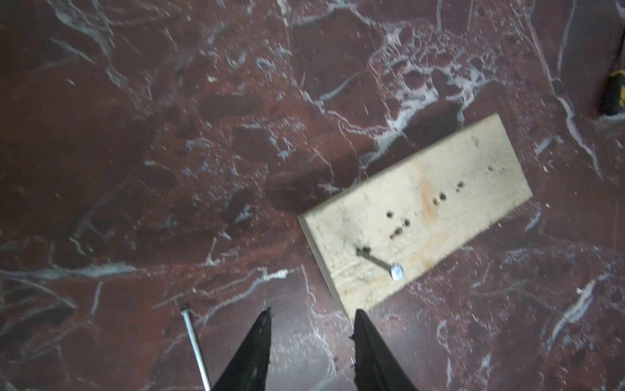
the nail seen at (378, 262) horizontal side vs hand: Right
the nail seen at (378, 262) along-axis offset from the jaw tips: 4.1 centimetres
